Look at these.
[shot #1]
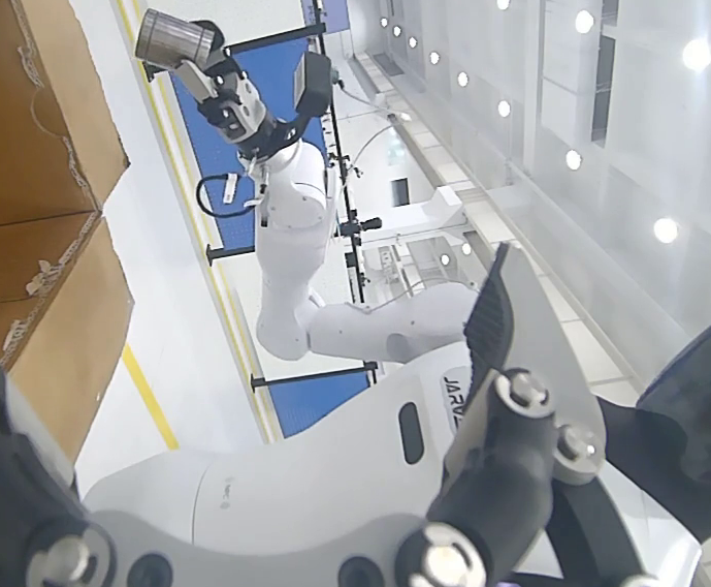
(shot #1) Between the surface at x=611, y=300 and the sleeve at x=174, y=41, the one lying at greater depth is the surface at x=611, y=300.
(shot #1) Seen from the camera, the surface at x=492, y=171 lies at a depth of seven hundred forty-two centimetres.
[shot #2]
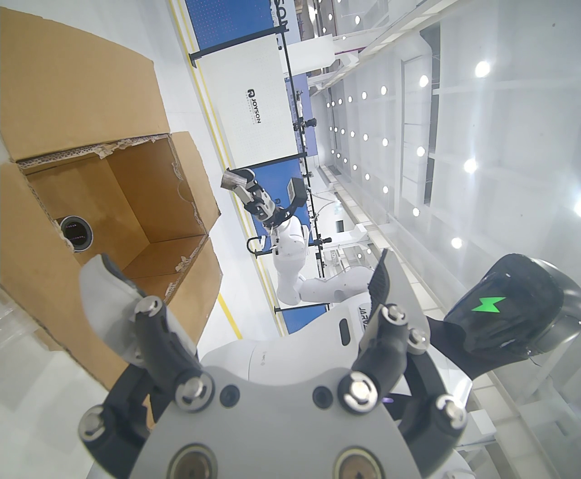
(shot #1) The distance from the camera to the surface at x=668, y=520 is forty-nine centimetres.
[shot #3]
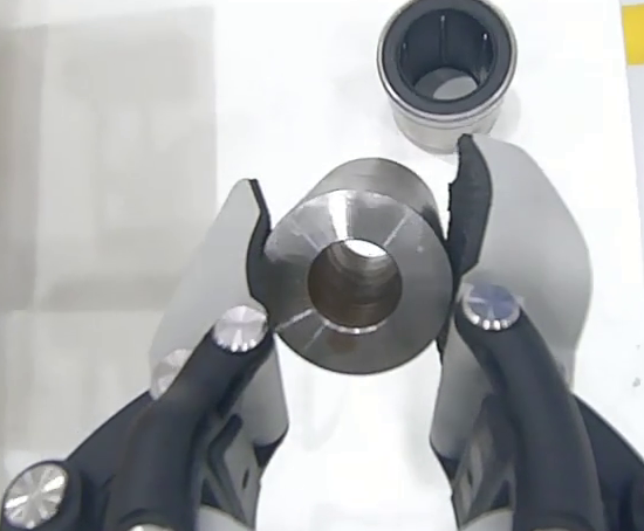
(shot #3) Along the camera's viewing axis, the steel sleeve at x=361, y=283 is ten centimetres out.
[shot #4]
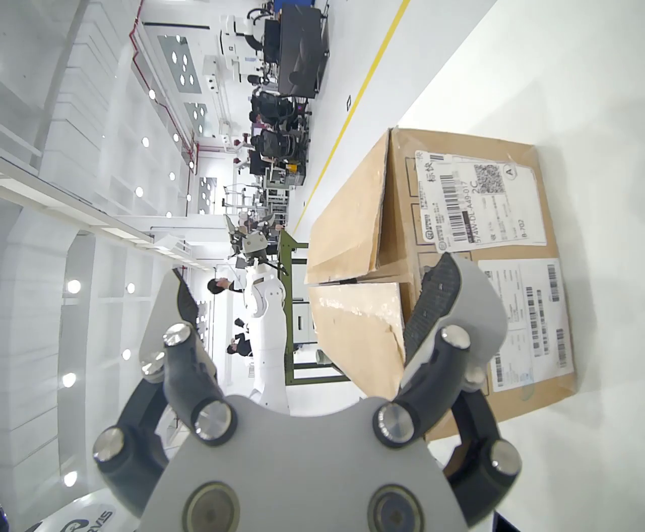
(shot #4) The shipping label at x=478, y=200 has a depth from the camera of nineteen centimetres.
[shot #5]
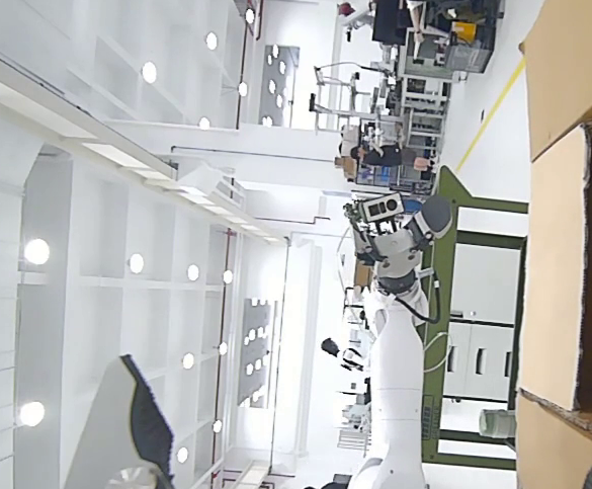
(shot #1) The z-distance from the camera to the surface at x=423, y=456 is forty-nine centimetres.
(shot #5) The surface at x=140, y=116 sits five hundred forty-eight centimetres from the camera.
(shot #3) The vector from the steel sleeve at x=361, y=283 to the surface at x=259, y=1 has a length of twenty-three centimetres.
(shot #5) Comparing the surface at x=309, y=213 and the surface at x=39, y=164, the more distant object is the surface at x=309, y=213.
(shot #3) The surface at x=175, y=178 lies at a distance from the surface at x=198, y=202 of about two centimetres.
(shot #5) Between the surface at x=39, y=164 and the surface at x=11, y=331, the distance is one hundred fifty-one centimetres.
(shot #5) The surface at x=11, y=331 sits four hundred twenty-five centimetres from the camera.
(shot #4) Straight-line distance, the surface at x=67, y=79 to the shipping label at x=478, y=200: five hundred seventeen centimetres.
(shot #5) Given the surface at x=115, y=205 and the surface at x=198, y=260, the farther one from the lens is the surface at x=198, y=260.
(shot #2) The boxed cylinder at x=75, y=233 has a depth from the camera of twenty-nine centimetres.
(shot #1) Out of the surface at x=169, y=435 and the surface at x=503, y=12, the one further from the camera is the surface at x=503, y=12.
